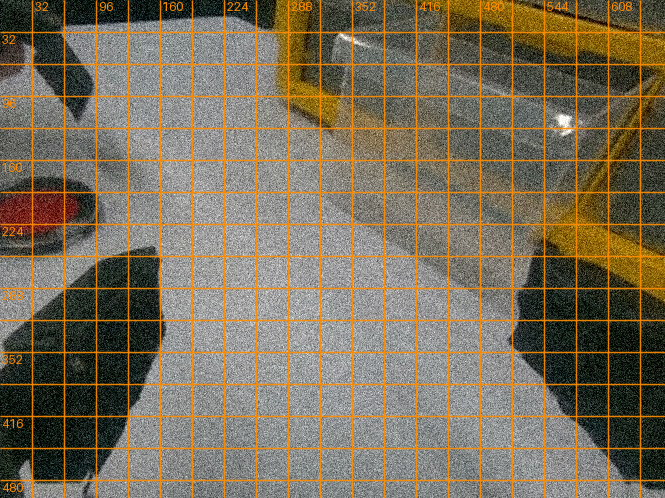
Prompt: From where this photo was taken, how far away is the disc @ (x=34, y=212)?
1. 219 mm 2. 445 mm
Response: 1

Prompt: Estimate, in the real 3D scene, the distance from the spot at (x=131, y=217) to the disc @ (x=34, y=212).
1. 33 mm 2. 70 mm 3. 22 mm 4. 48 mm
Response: 4

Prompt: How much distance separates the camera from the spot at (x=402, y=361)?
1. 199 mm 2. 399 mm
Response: 1

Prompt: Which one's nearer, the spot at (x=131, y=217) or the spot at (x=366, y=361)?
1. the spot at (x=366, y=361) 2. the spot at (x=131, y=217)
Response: 1

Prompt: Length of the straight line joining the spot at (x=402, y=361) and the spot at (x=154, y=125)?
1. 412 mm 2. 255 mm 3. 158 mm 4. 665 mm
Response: 2

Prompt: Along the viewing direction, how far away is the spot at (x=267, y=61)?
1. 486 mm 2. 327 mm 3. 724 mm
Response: 1

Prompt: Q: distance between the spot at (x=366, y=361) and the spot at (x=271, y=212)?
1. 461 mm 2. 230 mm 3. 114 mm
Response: 3

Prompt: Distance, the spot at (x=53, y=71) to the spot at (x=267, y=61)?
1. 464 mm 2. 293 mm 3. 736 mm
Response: 2

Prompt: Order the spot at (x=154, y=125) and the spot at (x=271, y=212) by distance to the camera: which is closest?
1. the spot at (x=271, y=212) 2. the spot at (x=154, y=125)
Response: 1

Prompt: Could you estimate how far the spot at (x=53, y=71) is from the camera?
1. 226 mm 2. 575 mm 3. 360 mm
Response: 1

